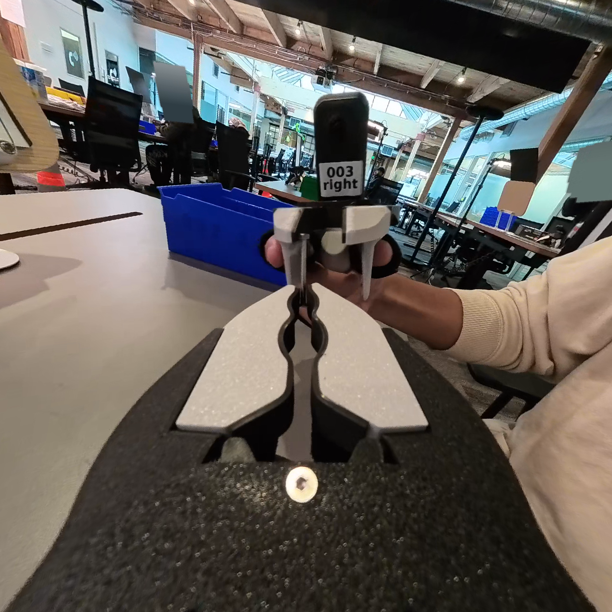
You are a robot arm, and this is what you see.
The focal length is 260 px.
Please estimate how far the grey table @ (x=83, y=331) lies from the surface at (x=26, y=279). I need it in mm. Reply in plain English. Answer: It's about 123 millimetres.
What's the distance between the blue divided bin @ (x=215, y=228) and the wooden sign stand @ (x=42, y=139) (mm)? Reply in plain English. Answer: 204 millimetres
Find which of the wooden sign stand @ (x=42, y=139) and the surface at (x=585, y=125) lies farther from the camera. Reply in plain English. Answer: That would be the surface at (x=585, y=125).
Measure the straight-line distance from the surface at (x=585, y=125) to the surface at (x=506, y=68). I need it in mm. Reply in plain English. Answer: I'd say 1623 millimetres.
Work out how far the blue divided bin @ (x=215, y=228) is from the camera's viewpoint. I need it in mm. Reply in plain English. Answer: It's 404 millimetres away.
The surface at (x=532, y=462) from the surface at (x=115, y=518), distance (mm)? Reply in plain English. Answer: Somewhere around 412 millimetres.
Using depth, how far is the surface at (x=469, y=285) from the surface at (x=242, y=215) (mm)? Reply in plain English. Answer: approx 3137 millimetres
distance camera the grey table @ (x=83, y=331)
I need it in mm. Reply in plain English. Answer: About 248 millimetres from the camera.
